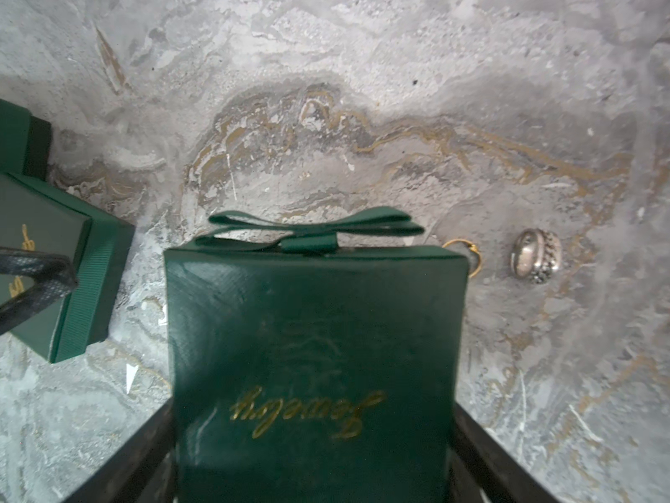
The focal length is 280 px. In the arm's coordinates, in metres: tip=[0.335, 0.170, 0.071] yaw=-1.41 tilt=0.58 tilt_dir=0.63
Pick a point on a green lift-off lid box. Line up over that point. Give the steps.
Green lift-off lid box: at (39, 219)
Where the gripper would land: (345, 352)
Offset right in the image: about -0.176 m
Offset up in the image: about 0.068 m
Image right, in the arm's axes = (cos(yaw), sin(yaw)) = (cos(-1.41), sin(-1.41)) = (0.160, -0.987)
Image up, in the arm's axes = (-sin(yaw), cos(yaw)) = (0.987, 0.160)
Move = offset right * image right + offset up * image up = -0.176 * (0.160, -0.987) + 0.068 * (0.987, 0.160) = (0.039, 0.185) m
Goal = tip + move = (0.335, 0.170) + (0.039, 0.185) = (0.374, 0.355) m
Length of the move = sqrt(0.039^2 + 0.185^2) = 0.189 m
Already lined up (within 0.02 m)? 0.189 >= 0.02, so no
